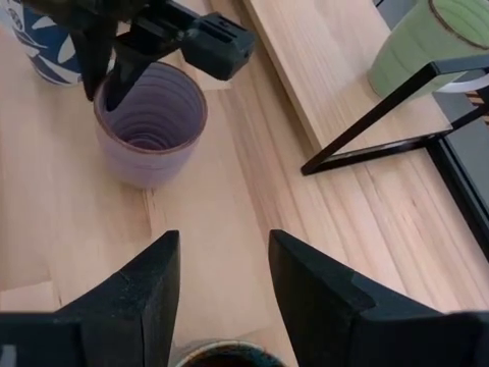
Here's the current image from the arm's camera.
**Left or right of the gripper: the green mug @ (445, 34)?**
right

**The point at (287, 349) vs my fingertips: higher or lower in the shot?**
lower

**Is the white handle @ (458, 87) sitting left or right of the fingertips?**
right

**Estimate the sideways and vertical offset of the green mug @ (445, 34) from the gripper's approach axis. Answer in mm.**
right by 217 mm / up by 81 mm

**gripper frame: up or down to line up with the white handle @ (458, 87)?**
up

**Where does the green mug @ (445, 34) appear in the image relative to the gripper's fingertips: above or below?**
above

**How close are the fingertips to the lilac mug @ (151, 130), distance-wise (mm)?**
around 216 mm

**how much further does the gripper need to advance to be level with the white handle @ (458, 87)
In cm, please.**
around 29.8 cm

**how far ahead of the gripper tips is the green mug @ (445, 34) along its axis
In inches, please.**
around 9.3 in

